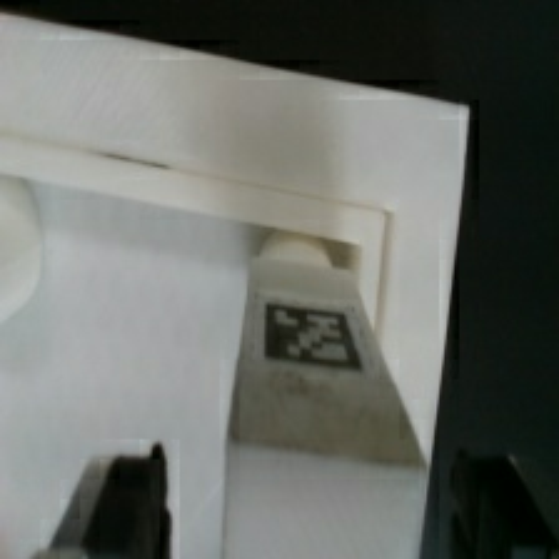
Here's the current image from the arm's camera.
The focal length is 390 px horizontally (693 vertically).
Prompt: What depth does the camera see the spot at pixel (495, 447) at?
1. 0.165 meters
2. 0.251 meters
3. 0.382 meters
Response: 1

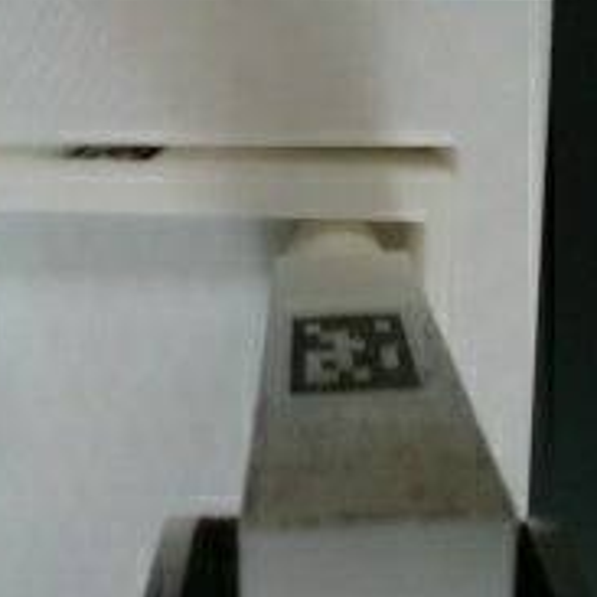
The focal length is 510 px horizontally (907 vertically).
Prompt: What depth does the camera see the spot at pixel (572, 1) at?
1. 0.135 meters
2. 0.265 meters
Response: 1

